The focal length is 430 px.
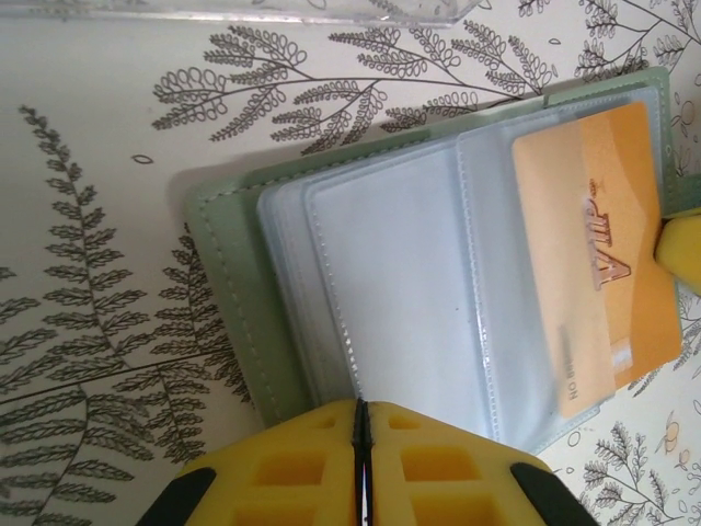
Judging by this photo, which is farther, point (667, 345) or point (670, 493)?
point (670, 493)

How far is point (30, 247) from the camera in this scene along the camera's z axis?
72 millimetres

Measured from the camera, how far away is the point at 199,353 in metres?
0.09

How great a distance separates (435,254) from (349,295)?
2.4 centimetres

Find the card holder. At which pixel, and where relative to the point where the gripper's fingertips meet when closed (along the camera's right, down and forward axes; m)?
(232, 286), offset (-0.026, -0.030, -0.007)

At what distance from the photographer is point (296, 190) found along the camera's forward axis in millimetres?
83

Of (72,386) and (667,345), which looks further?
(667,345)

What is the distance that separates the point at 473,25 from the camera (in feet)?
0.36

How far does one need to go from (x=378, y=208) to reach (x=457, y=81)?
4.4 cm

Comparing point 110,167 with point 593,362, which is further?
point 593,362

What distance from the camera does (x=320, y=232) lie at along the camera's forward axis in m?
0.09

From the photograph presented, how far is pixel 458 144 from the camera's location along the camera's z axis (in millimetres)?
101

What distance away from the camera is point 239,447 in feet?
0.23

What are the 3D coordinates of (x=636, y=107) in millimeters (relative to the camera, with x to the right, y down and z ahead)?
(86, -48, 129)

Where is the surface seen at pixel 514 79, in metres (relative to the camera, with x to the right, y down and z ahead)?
(0.044, -0.051, 0.118)

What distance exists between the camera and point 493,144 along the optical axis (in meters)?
0.11

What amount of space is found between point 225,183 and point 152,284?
2.4 cm

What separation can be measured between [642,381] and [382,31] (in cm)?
16.3
